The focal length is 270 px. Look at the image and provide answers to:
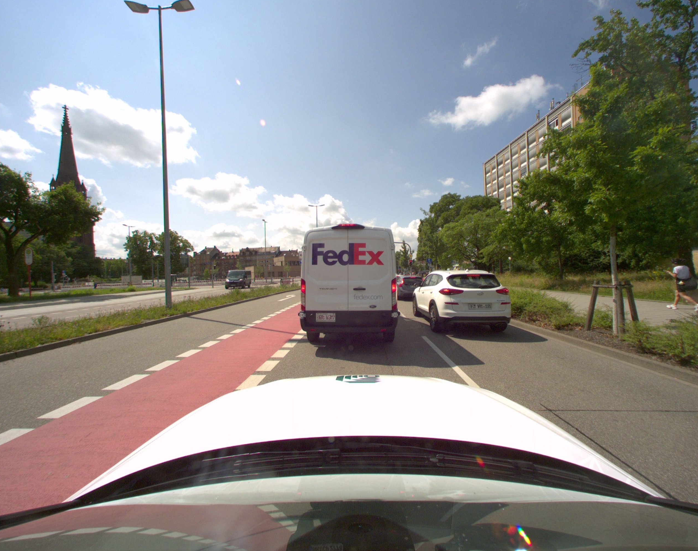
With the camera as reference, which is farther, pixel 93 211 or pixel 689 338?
pixel 93 211

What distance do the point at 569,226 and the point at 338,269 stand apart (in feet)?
18.0

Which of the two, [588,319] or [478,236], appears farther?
[478,236]

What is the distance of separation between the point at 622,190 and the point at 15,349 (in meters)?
12.4

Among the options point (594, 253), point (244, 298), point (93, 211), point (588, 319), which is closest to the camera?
point (588, 319)

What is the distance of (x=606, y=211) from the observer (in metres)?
5.10

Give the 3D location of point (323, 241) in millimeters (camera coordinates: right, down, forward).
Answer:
(-509, -682, 5396)

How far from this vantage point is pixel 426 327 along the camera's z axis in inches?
301

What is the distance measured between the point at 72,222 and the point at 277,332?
2776 centimetres

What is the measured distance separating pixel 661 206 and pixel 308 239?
17.3m

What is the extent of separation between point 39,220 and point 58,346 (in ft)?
81.9

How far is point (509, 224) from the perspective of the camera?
16735mm

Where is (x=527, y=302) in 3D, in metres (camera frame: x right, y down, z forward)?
(5.76, 0.88, 8.51)

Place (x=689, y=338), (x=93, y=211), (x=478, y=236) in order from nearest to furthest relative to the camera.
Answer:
1. (x=689, y=338)
2. (x=93, y=211)
3. (x=478, y=236)

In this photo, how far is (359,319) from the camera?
520cm

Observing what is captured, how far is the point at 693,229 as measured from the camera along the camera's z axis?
12331 mm

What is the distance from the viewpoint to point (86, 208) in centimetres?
2477

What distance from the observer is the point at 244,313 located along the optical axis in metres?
10.8

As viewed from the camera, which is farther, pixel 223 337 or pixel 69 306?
pixel 69 306

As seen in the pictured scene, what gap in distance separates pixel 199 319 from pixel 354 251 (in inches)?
277

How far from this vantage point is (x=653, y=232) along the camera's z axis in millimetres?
12921

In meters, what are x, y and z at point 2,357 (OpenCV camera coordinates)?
(-6.33, 1.48, 5.01)

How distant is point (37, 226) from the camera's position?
21.5 m
